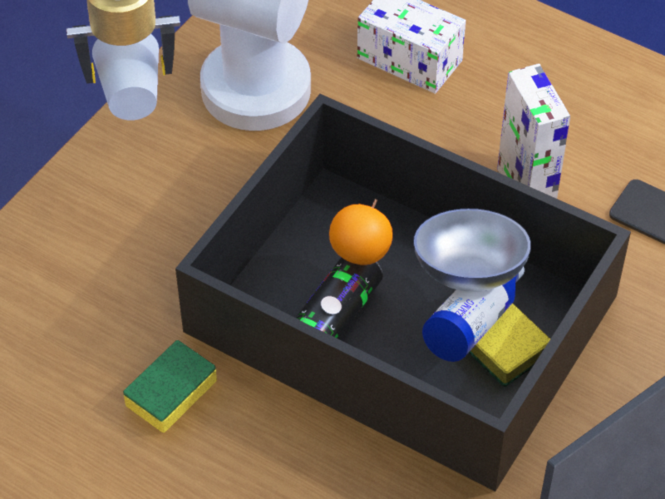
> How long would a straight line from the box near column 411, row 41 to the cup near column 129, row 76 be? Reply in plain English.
The box near column 411, row 41 and the cup near column 129, row 76 are 0.50 m apart.
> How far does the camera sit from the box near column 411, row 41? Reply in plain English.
The box near column 411, row 41 has a depth from the camera of 2.12 m.
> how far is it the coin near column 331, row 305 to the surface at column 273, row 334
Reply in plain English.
Measured point to point, the coin near column 331, row 305 and the surface at column 273, row 334 are 0.09 m apart.
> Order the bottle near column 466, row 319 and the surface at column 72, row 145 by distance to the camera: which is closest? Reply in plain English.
Of the bottle near column 466, row 319 and the surface at column 72, row 145, the one in front from the camera's view is the bottle near column 466, row 319.
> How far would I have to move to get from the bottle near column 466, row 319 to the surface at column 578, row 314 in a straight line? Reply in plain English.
The bottle near column 466, row 319 and the surface at column 578, row 314 are 0.12 m apart.
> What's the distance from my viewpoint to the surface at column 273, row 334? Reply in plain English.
The surface at column 273, row 334 is at a depth of 1.83 m.
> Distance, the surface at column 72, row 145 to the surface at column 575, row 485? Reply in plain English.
The actual distance between the surface at column 72, row 145 and the surface at column 575, row 485 is close to 0.96 m.
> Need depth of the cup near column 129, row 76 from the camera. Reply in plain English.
From where the picture was taken, the cup near column 129, row 76 is about 1.73 m away.
